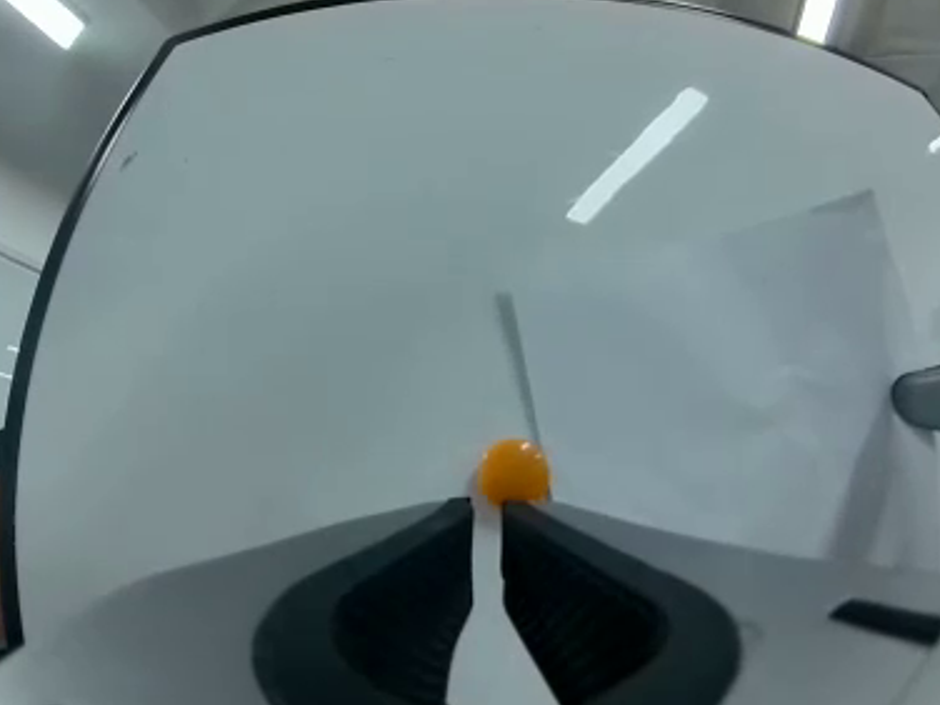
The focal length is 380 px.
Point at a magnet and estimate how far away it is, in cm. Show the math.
Location: (513, 473)
Edges: (476, 473), (548, 473)
Span in the image = 548 - 476 = 72 px
Actual span ≈ 2.9 cm
Depth = focal length * actual span / span in the image = 380 * 2.9 / 72 = 15.3 cm
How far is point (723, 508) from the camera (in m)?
0.147
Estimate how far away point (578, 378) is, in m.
0.171
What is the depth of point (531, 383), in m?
0.170
